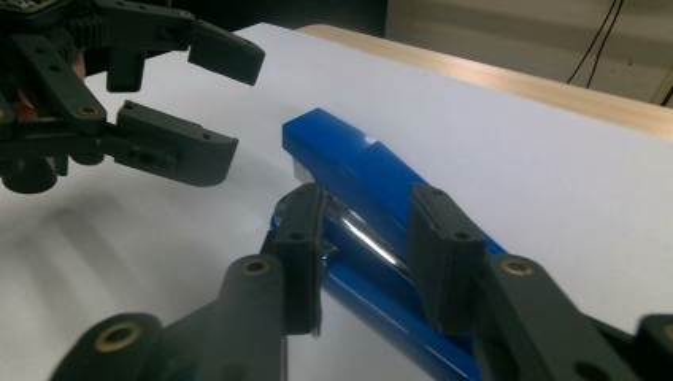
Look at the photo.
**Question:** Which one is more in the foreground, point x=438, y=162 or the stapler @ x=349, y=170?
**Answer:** the stapler @ x=349, y=170

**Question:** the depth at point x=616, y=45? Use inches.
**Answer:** 41.6 inches

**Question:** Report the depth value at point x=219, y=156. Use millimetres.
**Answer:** 126 millimetres

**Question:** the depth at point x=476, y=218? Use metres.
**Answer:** 0.183 metres

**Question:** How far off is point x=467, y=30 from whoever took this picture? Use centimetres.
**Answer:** 128.7 centimetres

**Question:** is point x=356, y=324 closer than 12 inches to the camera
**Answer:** yes

